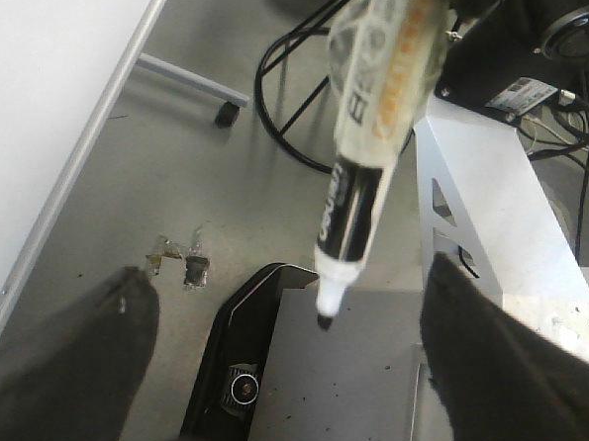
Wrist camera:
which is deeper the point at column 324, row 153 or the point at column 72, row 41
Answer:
the point at column 324, row 153
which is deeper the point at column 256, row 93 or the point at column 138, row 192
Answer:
the point at column 256, row 93
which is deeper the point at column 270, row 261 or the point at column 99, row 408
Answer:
the point at column 270, row 261
